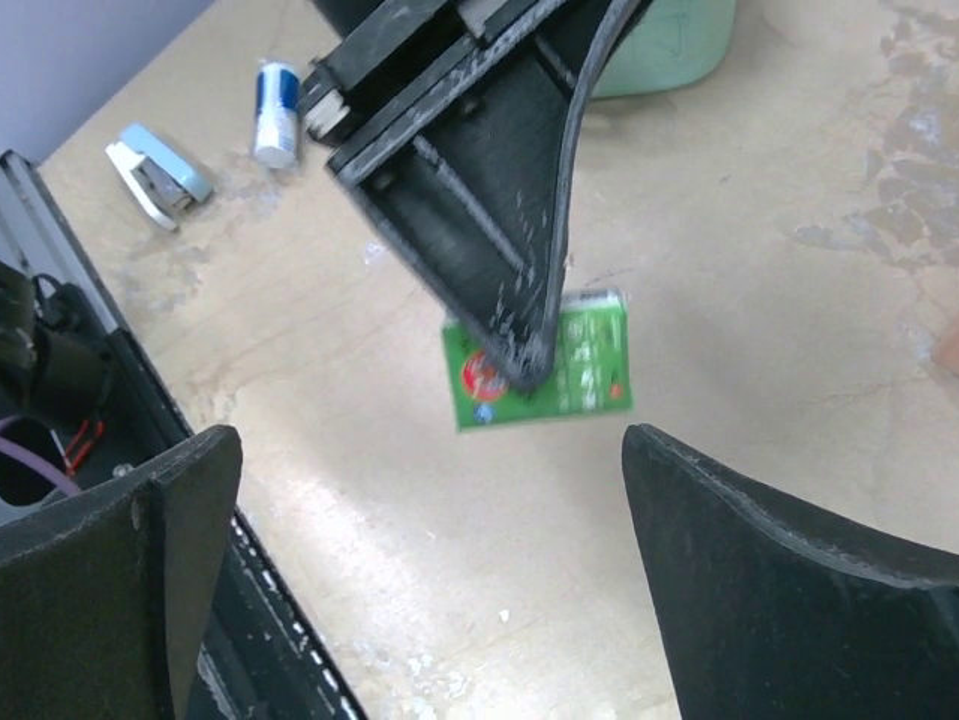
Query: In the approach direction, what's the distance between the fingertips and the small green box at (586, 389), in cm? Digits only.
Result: 3.7
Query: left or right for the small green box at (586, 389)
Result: right
